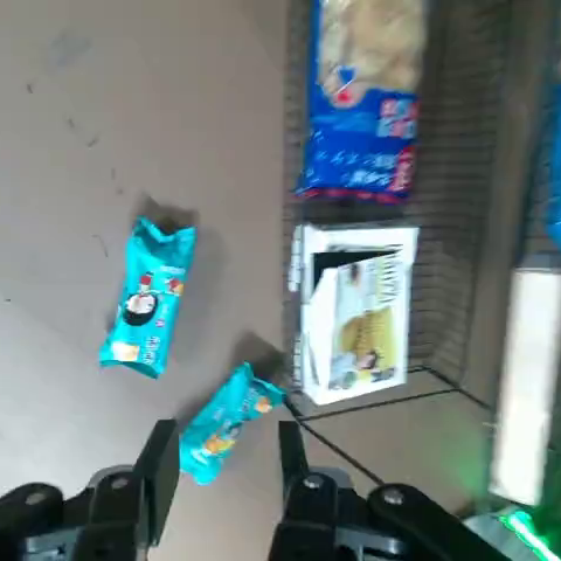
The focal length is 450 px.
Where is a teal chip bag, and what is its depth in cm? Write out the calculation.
Position in the image: (158, 257)
Opposite edges: (130, 367), (163, 232)
Size in the image = √((163 − 130)² + (367 − 232)²) = 139 px
Physical size ≈ 11.4 cm
Depth = focal length × physical size / size in the image = 450 × 11.4 / 139 = 36.9 cm
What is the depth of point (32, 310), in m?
0.37
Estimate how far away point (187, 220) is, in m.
0.39
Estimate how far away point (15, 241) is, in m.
0.35
